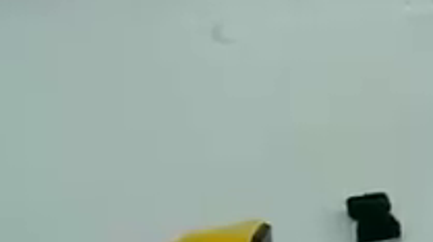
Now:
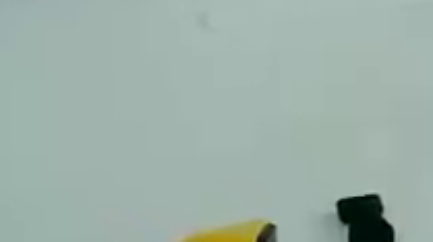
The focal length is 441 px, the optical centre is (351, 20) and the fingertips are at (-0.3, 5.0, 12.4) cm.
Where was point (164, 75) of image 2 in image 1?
[179, 84]
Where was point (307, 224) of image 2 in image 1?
[318, 220]
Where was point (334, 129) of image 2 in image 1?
[343, 133]
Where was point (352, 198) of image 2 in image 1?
[360, 196]
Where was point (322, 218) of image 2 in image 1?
[332, 214]
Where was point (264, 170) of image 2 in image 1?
[269, 175]
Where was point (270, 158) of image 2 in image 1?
[281, 160]
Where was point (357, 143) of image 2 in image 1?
[361, 149]
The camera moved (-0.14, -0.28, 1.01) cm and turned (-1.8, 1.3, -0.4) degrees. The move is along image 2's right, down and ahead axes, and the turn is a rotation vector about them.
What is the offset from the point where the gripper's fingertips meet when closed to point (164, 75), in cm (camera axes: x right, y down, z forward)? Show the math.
Same point in image 1: (179, 84)
Lens distortion: too large to triangulate
Estimated depth ≈ 31.2 cm
Right of the camera ≈ -14.2 cm
Down from the camera ≈ 4.2 cm
From the fingertips = (right, down, depth) − fingertips = (-14.2, 4.2, 31.2) − (-0.3, 5.0, 12.4) = (-13.9, -0.8, 18.8) cm
Between the fingers? no
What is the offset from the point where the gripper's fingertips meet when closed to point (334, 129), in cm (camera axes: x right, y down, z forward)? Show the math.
Same point in image 1: (343, 133)
Lens distortion: too large to triangulate
Estimated depth ≈ 25.2 cm
Right of the camera = (x − centre x) × depth / focal length = (334 − 351) × 25.2 / 441 = -1.0 cm
Down from the camera = (y − centre y) × depth / focal length = (129 − 20) × 25.2 / 441 = 6.2 cm
From the fingertips = (right, down, depth) − fingertips = (-1.0, 6.2, 25.2) − (-0.3, 5.0, 12.4) = (-0.7, 1.2, 12.8) cm
Between the fingers? no
